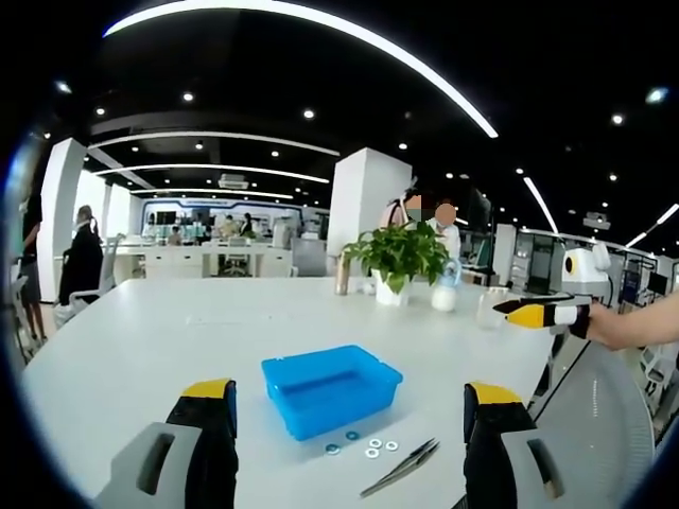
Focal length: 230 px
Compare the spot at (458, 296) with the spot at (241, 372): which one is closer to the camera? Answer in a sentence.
Checking the spot at (458, 296) against the spot at (241, 372), the one with less depth is the spot at (241, 372).

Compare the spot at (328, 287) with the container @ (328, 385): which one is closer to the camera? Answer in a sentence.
Checking the spot at (328, 287) against the container @ (328, 385), the one with less depth is the container @ (328, 385).

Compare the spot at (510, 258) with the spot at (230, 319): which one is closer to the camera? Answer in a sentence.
Checking the spot at (510, 258) against the spot at (230, 319), the one with less depth is the spot at (230, 319).

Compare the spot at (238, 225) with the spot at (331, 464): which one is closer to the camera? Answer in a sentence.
Checking the spot at (238, 225) against the spot at (331, 464), the one with less depth is the spot at (331, 464).

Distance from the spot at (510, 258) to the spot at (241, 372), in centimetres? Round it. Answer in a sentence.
The spot at (241, 372) and the spot at (510, 258) sit about 589 centimetres from each other.

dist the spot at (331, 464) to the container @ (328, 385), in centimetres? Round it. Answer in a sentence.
The segment joining the spot at (331, 464) and the container @ (328, 385) has a length of 15 centimetres.

